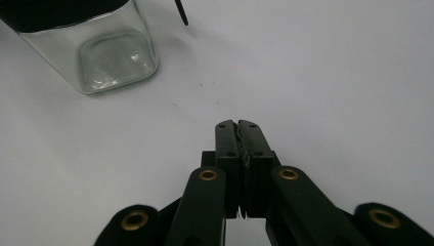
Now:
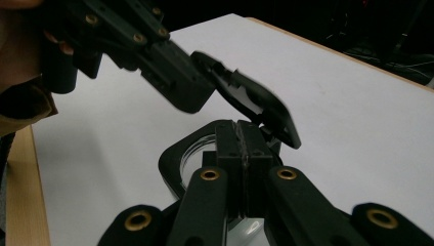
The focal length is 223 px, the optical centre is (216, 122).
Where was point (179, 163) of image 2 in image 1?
out of view
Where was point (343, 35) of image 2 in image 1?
out of view
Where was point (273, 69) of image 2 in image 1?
out of view
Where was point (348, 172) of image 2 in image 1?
[262, 20]
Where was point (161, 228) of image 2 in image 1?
on the gripper
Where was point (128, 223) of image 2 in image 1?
on the gripper
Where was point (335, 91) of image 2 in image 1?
out of view
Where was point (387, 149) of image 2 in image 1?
out of view
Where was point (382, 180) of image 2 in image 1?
[296, 22]
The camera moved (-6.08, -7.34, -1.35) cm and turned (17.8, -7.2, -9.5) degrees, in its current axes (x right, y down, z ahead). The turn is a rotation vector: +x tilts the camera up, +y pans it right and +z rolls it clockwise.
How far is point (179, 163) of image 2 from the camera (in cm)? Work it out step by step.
Match in image 1: out of view, so can't triangulate
Depth by eye: about 15.7 cm
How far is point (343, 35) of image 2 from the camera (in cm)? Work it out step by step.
Match in image 1: out of view, so can't triangulate
Depth by eye: about 162.5 cm
